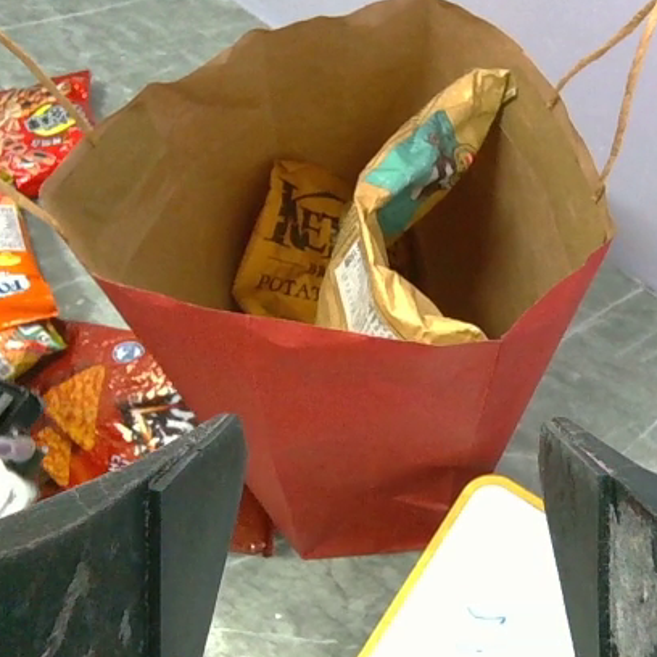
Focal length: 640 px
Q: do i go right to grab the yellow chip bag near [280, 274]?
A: No
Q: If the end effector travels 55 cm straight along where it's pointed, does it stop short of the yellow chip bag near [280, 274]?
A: No
